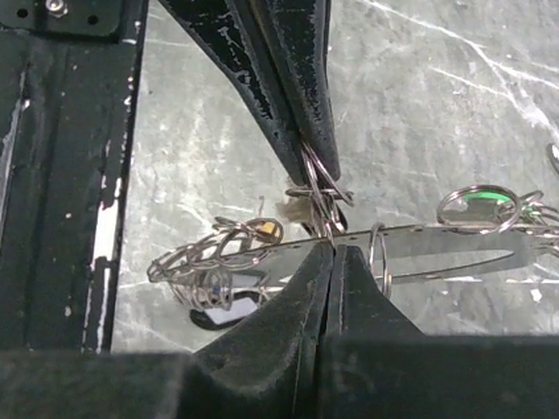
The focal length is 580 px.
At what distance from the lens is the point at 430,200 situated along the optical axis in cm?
35.7

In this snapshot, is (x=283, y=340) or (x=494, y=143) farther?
(x=494, y=143)

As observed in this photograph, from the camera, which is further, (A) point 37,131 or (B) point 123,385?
(A) point 37,131

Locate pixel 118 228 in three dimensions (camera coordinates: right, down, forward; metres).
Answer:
(-0.092, 0.010, 0.349)

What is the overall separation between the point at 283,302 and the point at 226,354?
0.98 inches

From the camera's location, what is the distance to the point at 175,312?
341 mm

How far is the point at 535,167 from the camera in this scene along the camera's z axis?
1.192 feet

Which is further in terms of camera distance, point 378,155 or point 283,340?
point 378,155

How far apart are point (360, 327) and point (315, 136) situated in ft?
0.188

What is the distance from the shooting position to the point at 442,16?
38.2 centimetres

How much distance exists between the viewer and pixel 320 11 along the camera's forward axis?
0.109m

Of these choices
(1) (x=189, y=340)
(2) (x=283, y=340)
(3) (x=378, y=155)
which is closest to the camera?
(2) (x=283, y=340)

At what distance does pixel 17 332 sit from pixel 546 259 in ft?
1.031

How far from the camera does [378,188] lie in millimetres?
358

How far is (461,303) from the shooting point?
1.134 ft

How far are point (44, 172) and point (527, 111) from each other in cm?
30.7

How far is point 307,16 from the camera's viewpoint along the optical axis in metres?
0.108

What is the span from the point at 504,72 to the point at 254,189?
7.45 inches

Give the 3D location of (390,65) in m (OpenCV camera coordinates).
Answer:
(0.074, -0.096, 0.374)

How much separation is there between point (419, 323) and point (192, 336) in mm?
134

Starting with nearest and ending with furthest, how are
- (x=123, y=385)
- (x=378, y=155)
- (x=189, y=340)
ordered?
(x=123, y=385), (x=189, y=340), (x=378, y=155)

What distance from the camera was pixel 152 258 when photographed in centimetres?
34.6

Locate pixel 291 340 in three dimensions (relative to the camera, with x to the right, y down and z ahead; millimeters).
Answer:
(2, 19, 84)
